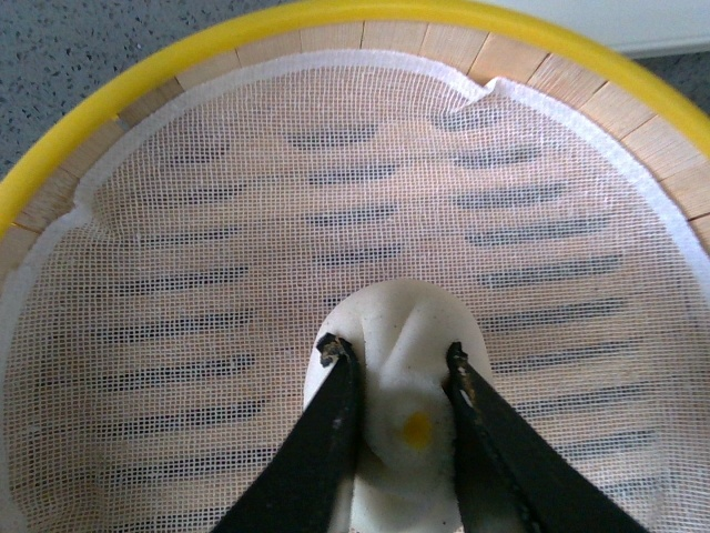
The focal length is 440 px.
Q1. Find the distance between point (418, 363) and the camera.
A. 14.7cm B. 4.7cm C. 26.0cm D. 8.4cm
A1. D

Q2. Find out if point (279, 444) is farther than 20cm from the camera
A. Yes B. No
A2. B

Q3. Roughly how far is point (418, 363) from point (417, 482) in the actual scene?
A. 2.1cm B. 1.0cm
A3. A

